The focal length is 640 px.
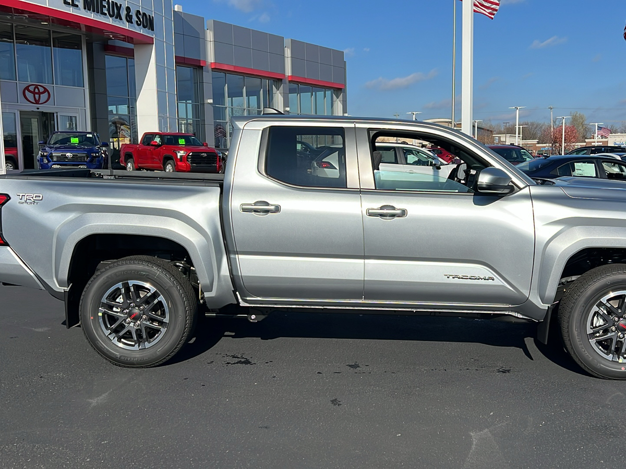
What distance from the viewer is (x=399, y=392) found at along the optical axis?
4396 mm

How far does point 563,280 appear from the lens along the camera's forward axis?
4758 millimetres

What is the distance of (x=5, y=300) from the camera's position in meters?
7.11

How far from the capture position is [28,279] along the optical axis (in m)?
5.00

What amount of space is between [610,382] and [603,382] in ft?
0.17

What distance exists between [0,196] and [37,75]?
94.9ft

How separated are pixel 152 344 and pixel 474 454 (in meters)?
2.54

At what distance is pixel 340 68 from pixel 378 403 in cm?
4929

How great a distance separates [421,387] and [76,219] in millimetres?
2781

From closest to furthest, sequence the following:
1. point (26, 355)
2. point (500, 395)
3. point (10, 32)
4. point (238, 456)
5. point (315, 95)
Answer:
point (238, 456) → point (500, 395) → point (26, 355) → point (10, 32) → point (315, 95)

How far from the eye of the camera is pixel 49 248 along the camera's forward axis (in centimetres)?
490

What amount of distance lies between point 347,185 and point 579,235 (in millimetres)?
1682

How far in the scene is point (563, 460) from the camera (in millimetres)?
3407

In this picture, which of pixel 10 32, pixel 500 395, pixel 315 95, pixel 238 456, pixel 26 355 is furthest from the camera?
pixel 315 95

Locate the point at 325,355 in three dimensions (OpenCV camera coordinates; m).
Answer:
(0.10, 0.98, 5.22)

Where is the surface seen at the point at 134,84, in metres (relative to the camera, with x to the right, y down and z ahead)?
(-9.95, -8.40, 36.79)

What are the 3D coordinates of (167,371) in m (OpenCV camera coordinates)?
(-1.09, 1.03, 4.91)

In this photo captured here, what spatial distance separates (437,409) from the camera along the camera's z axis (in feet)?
13.5

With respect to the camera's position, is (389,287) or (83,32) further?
(83,32)

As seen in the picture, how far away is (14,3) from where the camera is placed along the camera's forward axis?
25243mm

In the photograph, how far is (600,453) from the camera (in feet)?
11.4

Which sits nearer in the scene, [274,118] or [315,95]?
[274,118]

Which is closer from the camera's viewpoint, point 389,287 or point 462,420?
point 462,420
